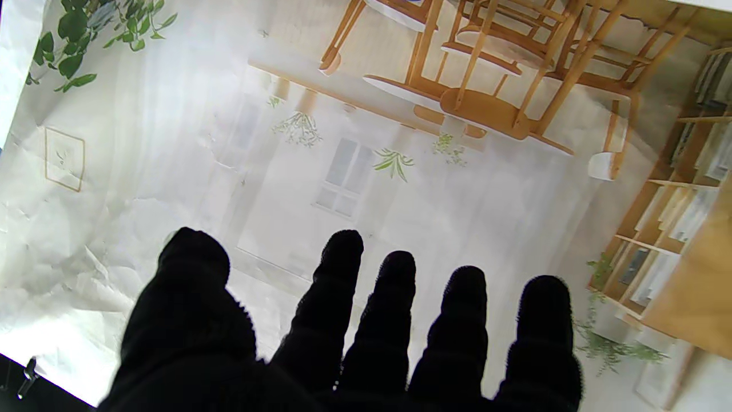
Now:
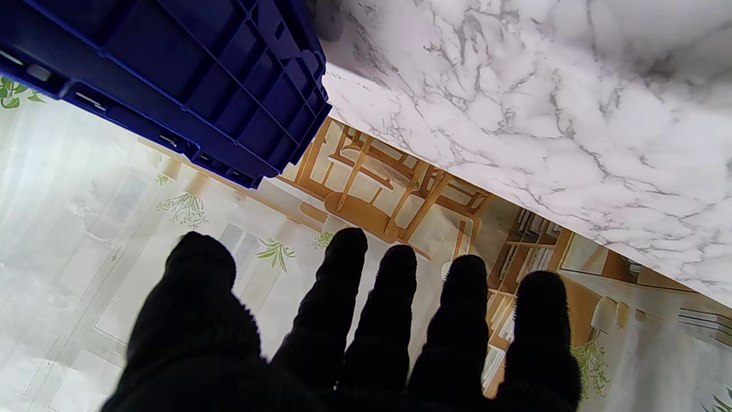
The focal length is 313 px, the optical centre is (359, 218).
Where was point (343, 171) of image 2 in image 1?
[459, 61]
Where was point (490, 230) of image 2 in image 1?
[655, 107]
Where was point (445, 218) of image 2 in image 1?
[592, 100]
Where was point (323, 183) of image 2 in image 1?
[437, 79]
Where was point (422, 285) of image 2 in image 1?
[564, 184]
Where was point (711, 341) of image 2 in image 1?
out of view
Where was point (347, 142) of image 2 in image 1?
[464, 23]
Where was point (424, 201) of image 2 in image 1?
[562, 83]
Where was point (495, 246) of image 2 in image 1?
[663, 126]
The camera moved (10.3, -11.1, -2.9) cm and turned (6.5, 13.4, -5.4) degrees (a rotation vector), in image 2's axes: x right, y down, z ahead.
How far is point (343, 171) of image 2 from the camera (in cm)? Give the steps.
Match in image 1: (459, 61)
Lens distortion: small
Corrected for the turn = (459, 61) rotated by (-6.5, -13.4, 5.4) degrees = (391, 115)
Disparity in y = 115 - 171 = -56 px
Pixels from centre = 115 - 218 = -103 px
Depth = (focal length * move down - pixels from centre * move ahead) / disparity = (313 * (-11.1) - (-103) * (-2.9)) / (-56) = (-3474.3 - 298.7) / (-56) = -3773 / (-56) = 67.4 cm
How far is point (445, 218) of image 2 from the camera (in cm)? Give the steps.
Match in image 1: (592, 100)
Lens distortion: small
Corrected for the turn = (592, 100) rotated by (-6.5, -13.4, 5.4) degrees = (495, 167)
Disparity in y = 167 - 218 = -51 px
Pixels from centre = 167 - 218 = -51 px
Depth = (focal length * move down - pixels from centre * move ahead) / disparity = (313 * (-11.1) - (-51) * (-2.9)) / (-51) = (-3474.3 - 147.9) / (-51) = -3622.2 / (-51) = 71.0 cm
